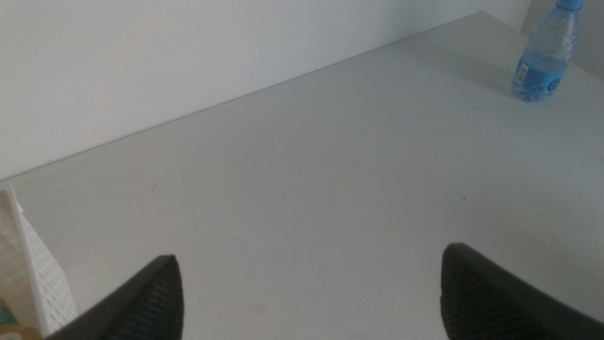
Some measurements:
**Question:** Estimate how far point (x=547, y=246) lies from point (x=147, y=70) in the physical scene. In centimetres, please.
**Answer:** Approx. 56.3 cm

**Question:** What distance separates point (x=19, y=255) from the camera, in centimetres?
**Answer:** Approx. 46.4 cm

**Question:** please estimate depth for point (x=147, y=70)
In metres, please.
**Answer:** Approx. 0.604 m

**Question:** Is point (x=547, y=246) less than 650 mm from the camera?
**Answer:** Yep

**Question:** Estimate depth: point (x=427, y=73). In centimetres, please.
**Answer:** Approx. 73.5 cm

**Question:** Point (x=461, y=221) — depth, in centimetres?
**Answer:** Approx. 52.9 cm

